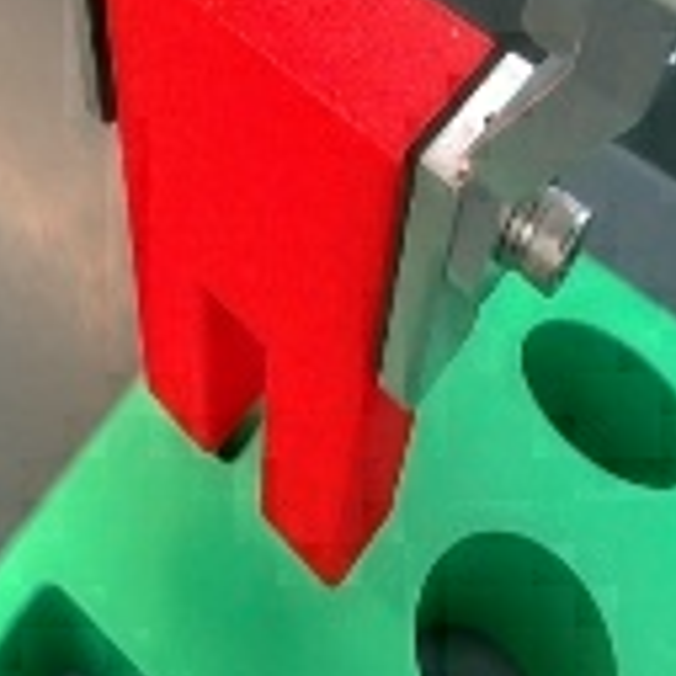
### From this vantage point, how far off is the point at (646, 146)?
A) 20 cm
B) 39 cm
B)

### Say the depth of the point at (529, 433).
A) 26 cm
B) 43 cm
A)

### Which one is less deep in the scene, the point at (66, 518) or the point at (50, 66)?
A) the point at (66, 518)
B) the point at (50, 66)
A)

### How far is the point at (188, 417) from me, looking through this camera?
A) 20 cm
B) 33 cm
A)

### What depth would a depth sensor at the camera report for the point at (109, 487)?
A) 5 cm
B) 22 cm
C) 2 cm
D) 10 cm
B)

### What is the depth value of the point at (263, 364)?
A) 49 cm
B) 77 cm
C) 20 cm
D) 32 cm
C)

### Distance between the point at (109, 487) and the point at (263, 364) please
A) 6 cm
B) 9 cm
A)

